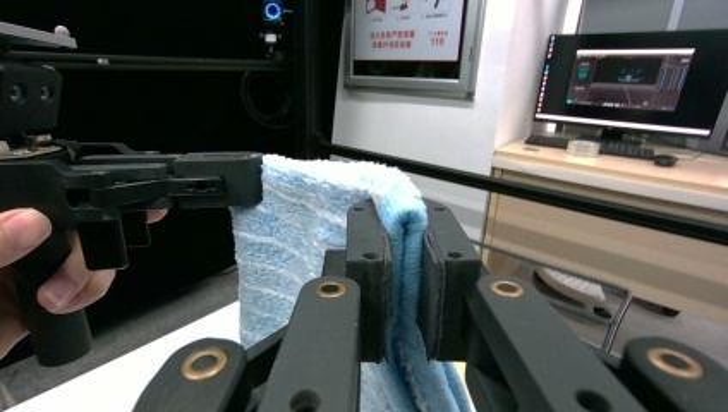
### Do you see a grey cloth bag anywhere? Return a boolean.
False

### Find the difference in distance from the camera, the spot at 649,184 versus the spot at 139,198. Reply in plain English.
94.2 centimetres, approximately.

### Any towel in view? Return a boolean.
True

